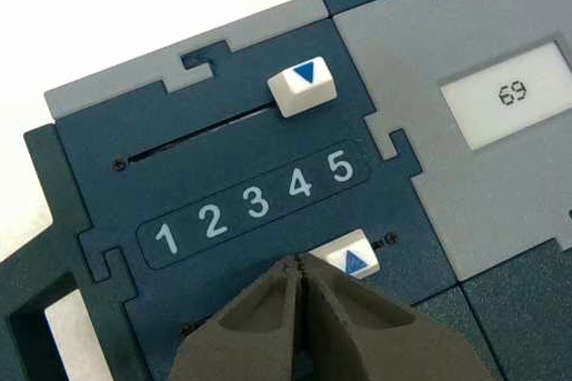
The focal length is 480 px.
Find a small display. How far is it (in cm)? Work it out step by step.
Pixel: (525, 89)
Edges: (500, 62), (527, 126)
Size in the image = √((527 - 500)² + (126 - 62)²) = 69 px
Real size ≈ 2.4 cm
Distance = focal length × real size / size in the image = 480 × 2.4 / 69 = 16.7 cm
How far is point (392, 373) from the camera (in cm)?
7.4
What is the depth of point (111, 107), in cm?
15.5
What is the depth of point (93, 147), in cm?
15.2
